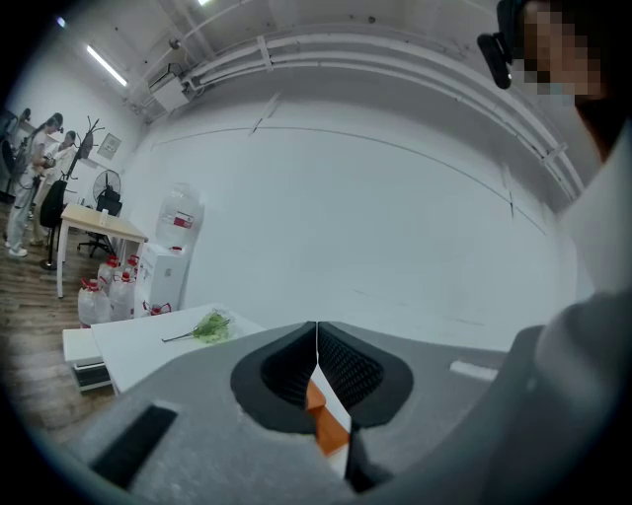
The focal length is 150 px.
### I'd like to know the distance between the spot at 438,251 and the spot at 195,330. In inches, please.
51 inches

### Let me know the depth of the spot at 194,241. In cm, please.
102 centimetres

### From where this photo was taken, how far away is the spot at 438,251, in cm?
79 centimetres

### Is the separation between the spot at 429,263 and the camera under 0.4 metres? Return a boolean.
False

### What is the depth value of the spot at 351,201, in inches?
36 inches

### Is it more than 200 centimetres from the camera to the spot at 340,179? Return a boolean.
False

